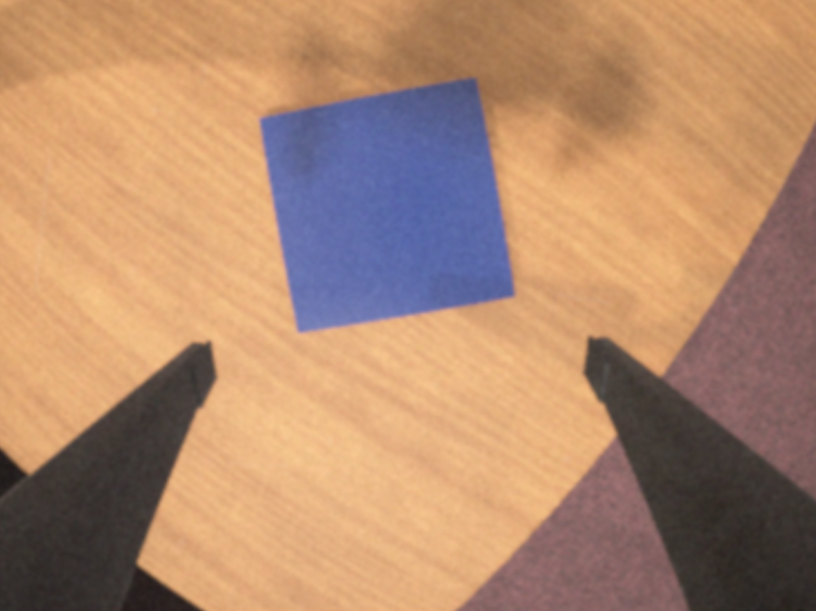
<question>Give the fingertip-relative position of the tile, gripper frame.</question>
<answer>0.4 cm to the left, 1.2 cm up, 9.5 cm forward.</answer>
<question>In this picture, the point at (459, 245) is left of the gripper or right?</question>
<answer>Right.</answer>
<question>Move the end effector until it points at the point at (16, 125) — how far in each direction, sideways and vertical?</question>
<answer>18.3 cm to the left, 4.7 cm up.</answer>
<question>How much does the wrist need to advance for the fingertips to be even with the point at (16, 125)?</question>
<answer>Around 12.0 cm.</answer>
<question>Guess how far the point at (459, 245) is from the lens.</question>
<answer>Around 22.4 cm.</answer>
